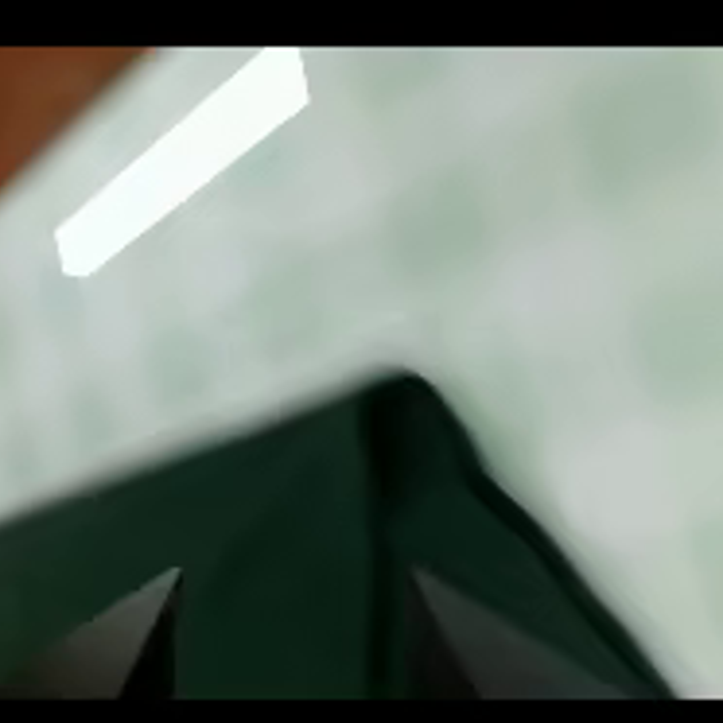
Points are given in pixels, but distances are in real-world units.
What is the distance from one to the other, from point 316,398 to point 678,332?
0.15 metres

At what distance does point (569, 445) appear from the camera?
31.6 cm

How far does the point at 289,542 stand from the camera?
392mm

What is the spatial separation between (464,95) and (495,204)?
0.139 ft

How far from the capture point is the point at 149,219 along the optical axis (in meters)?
0.45

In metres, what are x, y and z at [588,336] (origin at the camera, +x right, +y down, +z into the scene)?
(0.076, -0.008, 0.310)

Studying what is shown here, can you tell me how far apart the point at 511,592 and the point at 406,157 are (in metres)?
0.17

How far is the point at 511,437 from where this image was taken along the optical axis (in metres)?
0.33

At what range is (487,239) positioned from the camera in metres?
0.33

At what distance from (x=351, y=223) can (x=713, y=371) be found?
0.15m

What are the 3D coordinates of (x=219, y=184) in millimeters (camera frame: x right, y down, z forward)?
(-66, -82, 415)

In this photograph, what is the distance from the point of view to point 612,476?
307 mm

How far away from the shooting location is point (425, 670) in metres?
0.18

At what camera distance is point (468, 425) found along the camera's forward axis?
34.0 cm

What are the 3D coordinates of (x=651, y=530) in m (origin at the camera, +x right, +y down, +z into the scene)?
(0.095, 0.056, 0.300)

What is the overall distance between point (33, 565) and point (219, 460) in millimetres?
174

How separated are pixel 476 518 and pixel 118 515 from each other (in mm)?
217

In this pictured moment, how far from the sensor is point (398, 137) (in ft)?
1.16
